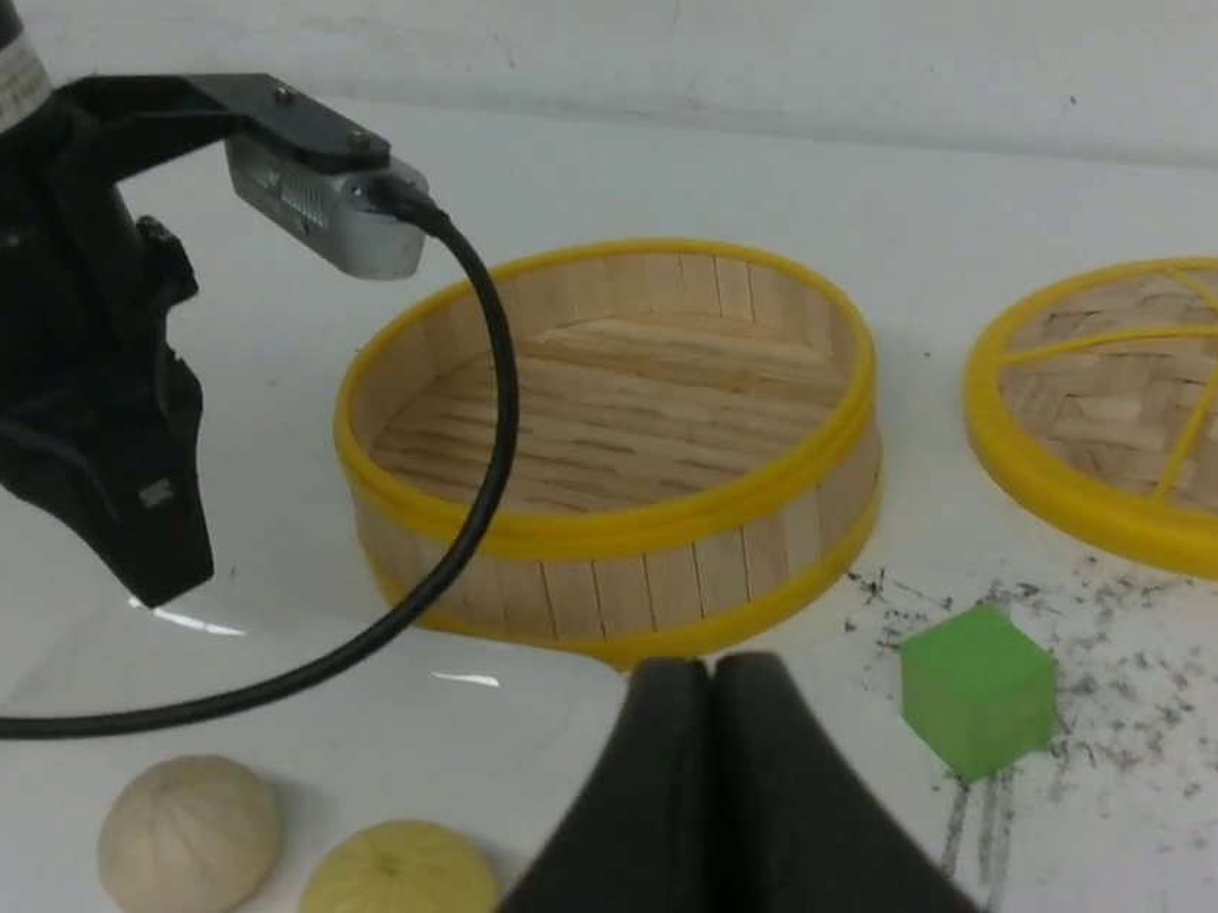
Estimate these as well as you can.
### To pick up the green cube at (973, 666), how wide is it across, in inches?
The green cube at (973, 666) is approximately 2.0 inches in width.

